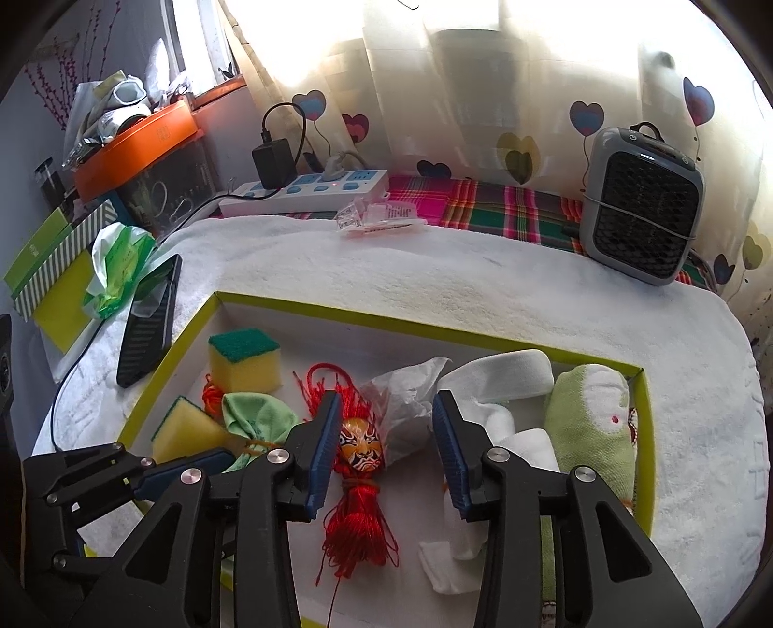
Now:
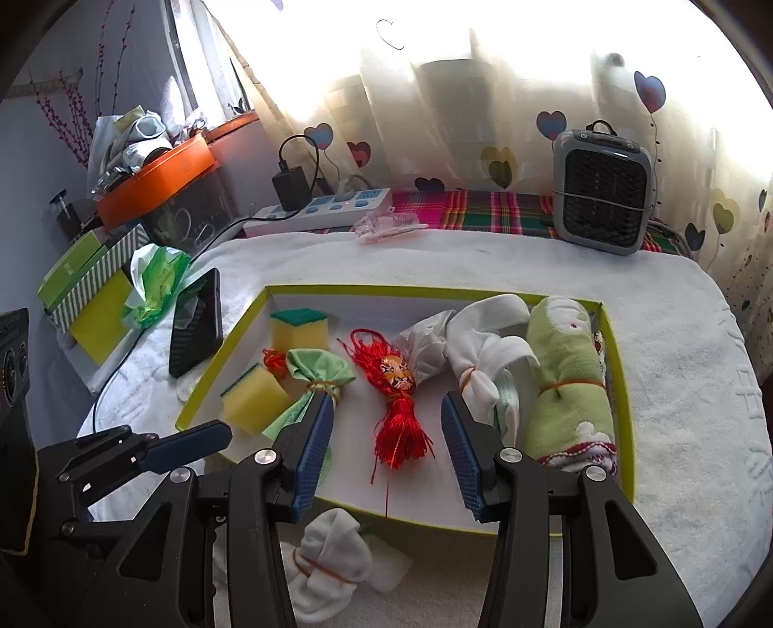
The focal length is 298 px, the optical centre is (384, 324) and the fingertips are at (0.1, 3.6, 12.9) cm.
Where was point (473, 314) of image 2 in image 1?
[476, 376]
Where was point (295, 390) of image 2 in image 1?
[235, 445]
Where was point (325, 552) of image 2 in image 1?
out of view
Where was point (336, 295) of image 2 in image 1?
[297, 315]
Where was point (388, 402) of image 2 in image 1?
[344, 486]
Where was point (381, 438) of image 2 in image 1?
[332, 534]
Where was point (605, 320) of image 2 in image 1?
[644, 394]
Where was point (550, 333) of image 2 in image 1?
[582, 428]
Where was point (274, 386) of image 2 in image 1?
[209, 435]
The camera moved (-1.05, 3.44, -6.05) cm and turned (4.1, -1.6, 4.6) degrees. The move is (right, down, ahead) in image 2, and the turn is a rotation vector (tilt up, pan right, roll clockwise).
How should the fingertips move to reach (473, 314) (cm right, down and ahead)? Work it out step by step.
Match in image 1: (476, 376)
Lens distortion: small
Without the rotation = (476, 376) rotated by (-4.1, 1.6, -4.6) degrees = (491, 391)
Disparity in y = 391 - 314 = 77 px
Pixels from centre = 391 - 324 = 67 px
Depth = (focal length · move down - pixels from centre · move ahead) / disparity = (298 · 3.44 - 67 · (-6.05)) / 77 = (1025.12 - (-405.35)) / 77 = 1430.47 / 77 = 18.6 cm
Right of the camera ≈ 5.8 cm
Down from the camera ≈ -0.7 cm
From the fingertips = (right, down, depth) - fingertips = (5.8, -0.7, 18.6) - (0.1, 3.6, 12.9) = (5.7, -4.3, 5.7) cm
Between the fingers? no
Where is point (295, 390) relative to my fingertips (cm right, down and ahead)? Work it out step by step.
Match in image 1: (235, 445)
Lens distortion: too large to triangulate
Depth ≈ 19.7 cm
Right of the camera ≈ -6.1 cm
Down from the camera ≈ 4.6 cm
From the fingertips = (right, down, depth) - fingertips = (-6.1, 4.6, 19.7) - (0.1, 3.6, 12.9) = (-6.2, 1.0, 6.8) cm
Between the fingers? no
